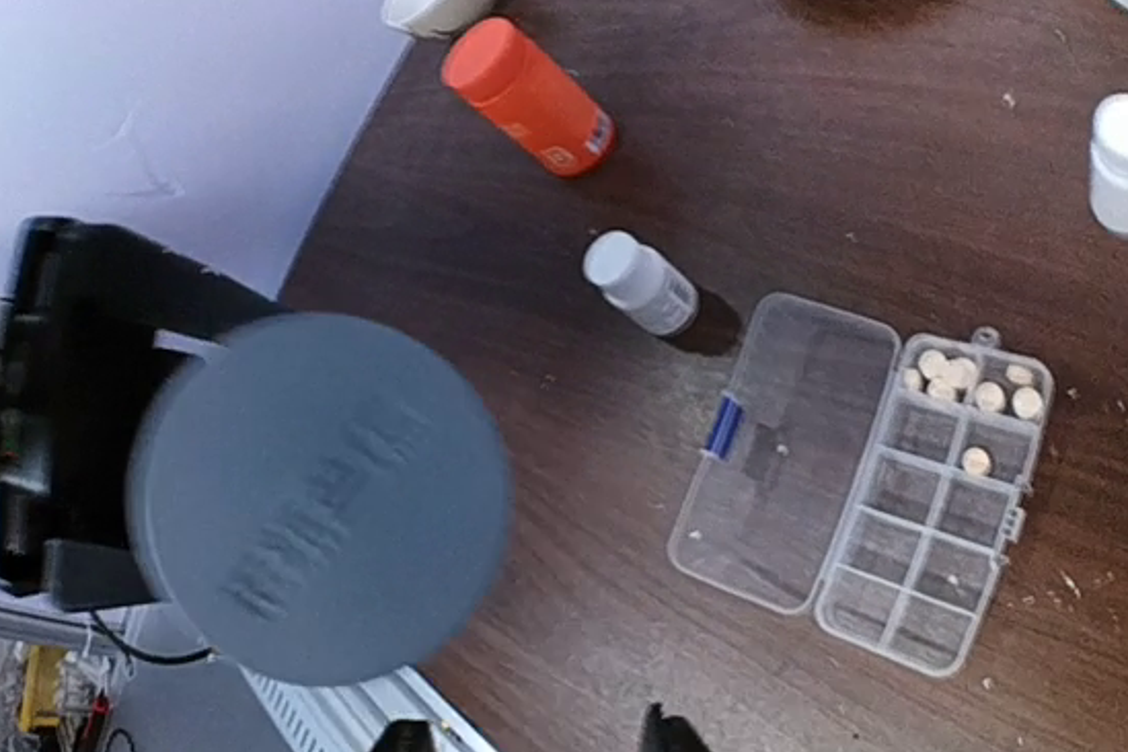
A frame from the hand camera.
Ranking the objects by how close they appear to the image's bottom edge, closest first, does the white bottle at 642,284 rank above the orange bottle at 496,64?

yes

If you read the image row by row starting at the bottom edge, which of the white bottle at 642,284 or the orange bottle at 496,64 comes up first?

the white bottle

